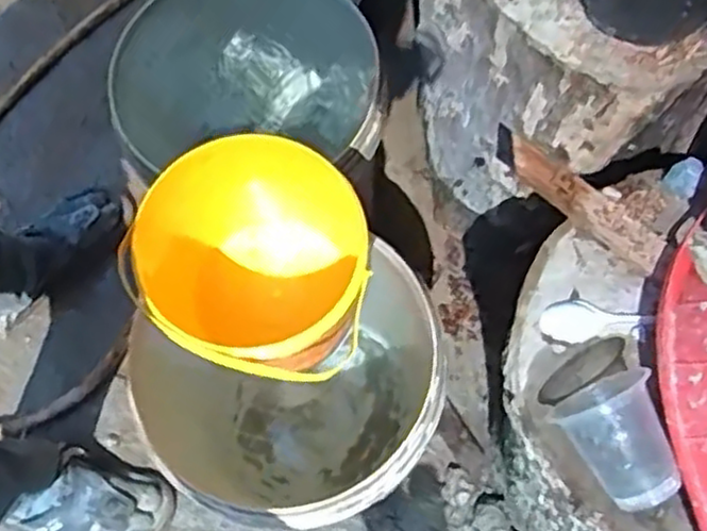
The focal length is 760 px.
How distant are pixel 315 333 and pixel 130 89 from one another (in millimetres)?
460

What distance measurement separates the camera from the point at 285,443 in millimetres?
982

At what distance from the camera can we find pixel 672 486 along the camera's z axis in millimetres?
589

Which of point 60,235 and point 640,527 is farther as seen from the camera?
point 60,235

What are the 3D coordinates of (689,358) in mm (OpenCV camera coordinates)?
(274, 75, 614)

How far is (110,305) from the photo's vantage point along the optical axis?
1.12 m

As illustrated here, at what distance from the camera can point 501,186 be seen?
3.008 ft

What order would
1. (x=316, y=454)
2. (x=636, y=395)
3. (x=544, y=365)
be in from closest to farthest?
(x=636, y=395) < (x=544, y=365) < (x=316, y=454)

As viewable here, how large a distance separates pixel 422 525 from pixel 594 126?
0.59 metres

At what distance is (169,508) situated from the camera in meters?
1.02

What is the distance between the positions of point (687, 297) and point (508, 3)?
0.30 meters

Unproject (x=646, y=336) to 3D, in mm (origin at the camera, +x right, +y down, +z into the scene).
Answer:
(257, 62, 660)

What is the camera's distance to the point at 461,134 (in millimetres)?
918

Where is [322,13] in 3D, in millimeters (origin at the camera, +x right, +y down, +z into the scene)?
(-34, -287, 882)

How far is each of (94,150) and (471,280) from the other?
0.63m

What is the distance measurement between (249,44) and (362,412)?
0.47m

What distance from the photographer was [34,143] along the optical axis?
1.22m

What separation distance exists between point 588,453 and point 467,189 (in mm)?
481

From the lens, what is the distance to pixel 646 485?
1.912 ft

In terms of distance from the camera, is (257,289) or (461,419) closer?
(257,289)

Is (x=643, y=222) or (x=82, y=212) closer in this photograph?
(x=643, y=222)

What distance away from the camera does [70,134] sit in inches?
48.39

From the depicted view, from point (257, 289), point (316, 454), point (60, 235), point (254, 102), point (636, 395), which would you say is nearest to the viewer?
point (636, 395)
